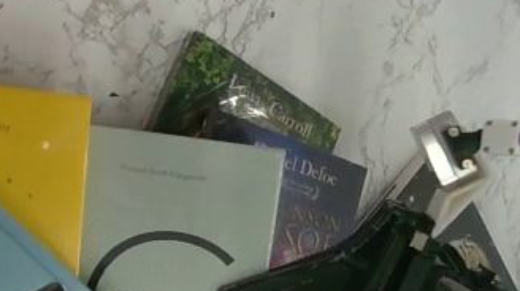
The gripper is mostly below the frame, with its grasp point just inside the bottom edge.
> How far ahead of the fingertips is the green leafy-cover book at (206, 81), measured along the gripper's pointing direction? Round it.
~10 in.
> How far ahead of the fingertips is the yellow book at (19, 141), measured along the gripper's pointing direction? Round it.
~7 in.
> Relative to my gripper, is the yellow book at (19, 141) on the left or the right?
Left.
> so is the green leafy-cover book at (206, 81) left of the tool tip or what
Yep.
